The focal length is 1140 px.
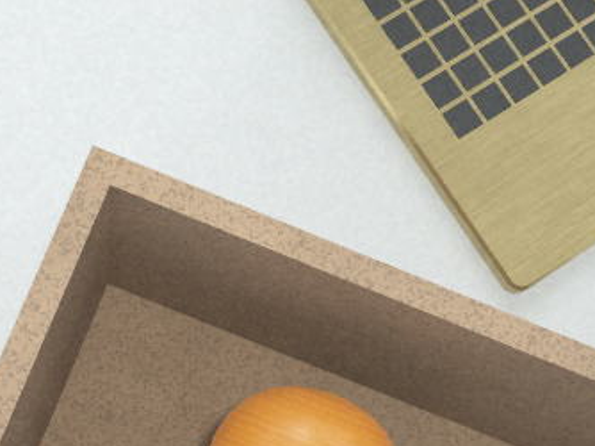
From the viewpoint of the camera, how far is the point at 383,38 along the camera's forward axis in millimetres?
613

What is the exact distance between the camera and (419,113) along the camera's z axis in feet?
1.99

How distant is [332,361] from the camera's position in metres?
0.54

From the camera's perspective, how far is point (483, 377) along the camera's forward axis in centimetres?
46.9

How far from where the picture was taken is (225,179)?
1.940 feet

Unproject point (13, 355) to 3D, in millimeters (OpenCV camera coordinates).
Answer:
(-97, 45, 384)

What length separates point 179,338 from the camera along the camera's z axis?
1.846ft

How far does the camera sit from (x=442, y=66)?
0.61 metres

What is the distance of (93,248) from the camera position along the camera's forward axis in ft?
1.42

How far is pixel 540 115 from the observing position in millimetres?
617
